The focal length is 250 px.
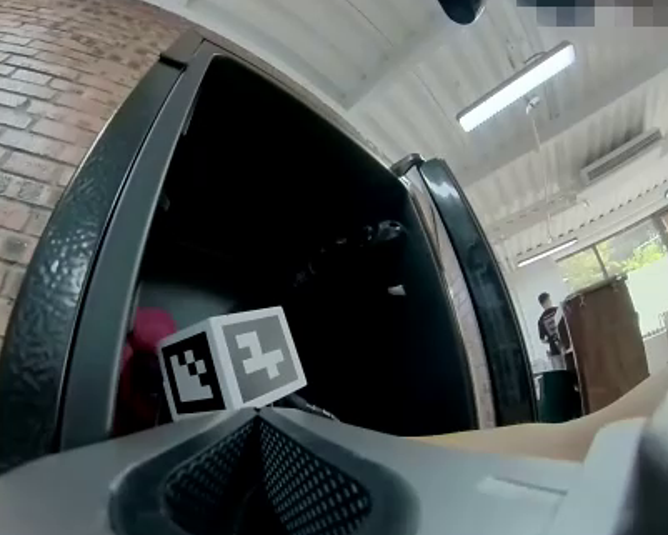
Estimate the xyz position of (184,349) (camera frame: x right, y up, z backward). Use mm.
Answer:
(-99, -56, -143)

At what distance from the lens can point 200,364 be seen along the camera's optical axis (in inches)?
5.41

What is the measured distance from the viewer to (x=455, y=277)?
32.2 cm

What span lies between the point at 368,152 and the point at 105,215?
1.076 ft

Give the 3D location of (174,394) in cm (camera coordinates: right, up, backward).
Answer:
(-11.1, -9.3, -14.3)

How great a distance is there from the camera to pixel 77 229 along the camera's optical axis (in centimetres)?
5.2

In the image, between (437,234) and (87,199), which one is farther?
(437,234)

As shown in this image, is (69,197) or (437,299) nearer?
(69,197)

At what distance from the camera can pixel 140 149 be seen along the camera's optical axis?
8.1cm

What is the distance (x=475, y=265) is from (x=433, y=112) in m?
2.592

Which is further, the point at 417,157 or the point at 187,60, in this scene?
the point at 417,157

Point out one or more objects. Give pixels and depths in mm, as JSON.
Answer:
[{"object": "cloth", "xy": [150, 332], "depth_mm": 231}, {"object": "fridge door", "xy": [458, 282], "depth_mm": 318}]

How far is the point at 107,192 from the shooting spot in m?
0.064

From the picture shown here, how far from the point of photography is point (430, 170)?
388 millimetres

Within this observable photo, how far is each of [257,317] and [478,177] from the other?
3483 mm

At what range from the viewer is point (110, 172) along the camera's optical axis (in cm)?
6.7

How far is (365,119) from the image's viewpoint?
2.235 meters

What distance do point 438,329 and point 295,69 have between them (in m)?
2.168
